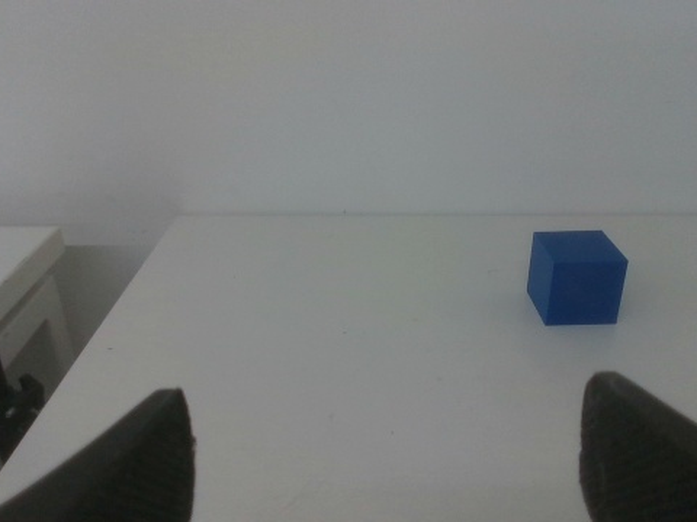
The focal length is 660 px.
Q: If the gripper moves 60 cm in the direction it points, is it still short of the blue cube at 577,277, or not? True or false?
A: false
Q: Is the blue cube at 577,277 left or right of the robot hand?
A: right
